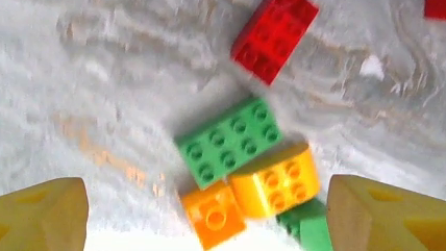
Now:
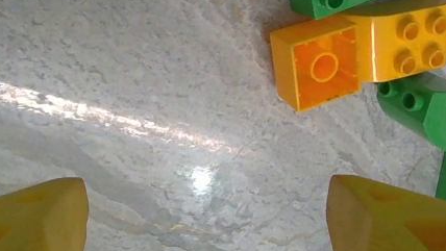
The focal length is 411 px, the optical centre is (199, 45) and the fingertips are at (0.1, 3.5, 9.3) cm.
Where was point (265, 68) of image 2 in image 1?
[184, 223]
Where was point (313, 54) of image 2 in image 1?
[206, 212]
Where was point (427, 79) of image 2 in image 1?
[295, 211]
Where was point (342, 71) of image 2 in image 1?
[230, 219]
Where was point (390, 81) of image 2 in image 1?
[269, 218]
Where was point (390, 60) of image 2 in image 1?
[265, 203]
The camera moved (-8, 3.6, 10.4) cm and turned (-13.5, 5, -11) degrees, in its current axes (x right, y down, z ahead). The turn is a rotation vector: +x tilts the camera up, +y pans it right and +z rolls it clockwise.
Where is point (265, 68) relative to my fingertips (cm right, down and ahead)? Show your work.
In image 1: (184, 223)
Lens distortion: small
Corrected for the turn = (184, 223) rotated by (13.5, -5, 11) degrees = (127, 110)
Shift in x = 127 - 265 = -138 px
Pixels from centre = 127 - 199 = -72 px
Depth = (focal length × move right - pixels from centre × move ahead) / shift = (411 × (-8) - (-72) × 10.4) / (-138) = (-3288 - (-748.8)) / (-138) = -2539.2 / (-138) = 18.4 cm
Right of the camera = (x - centre x) × depth / focal length = (265 - 199) × 18.4 / 411 = 3.0 cm
Down from the camera = (y - centre y) × depth / focal length = (68 - 45) × 18.4 / 411 = 1.0 cm
From the fingertips = (right, down, depth) - fingertips = (3.0, 1.0, 18.4) - (0.1, 3.5, 9.3) = (2.9, -2.5, 9.1) cm
Would the fingertips close on that exact spot? no
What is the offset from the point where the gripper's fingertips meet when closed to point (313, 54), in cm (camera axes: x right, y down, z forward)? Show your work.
In image 1: (206, 212)
Lens distortion: small
Corrected for the turn = (206, 212) rotated by (13.5, -5, 11) degrees = (150, 103)
Shift in x = 150 - 313 = -163 px
Pixels from centre = 150 - 199 = -49 px
Depth = (focal length × move right - pixels from centre × move ahead) / shift = (411 × (-8) - (-49) × 10.4) / (-163) = (-3288 - (-509.6)) / (-163) = -2778.4 / (-163) = 17.0 cm
Right of the camera = (x - centre x) × depth / focal length = (313 - 199) × 17.0 / 411 = 4.7 cm
Down from the camera = (y - centre y) × depth / focal length = (54 - 45) × 17.0 / 411 = 0.4 cm
From the fingertips = (right, down, depth) - fingertips = (4.7, 0.4, 17.0) - (0.1, 3.5, 9.3) = (4.6, -3.1, 7.7) cm
Would the fingertips close on that exact spot? no
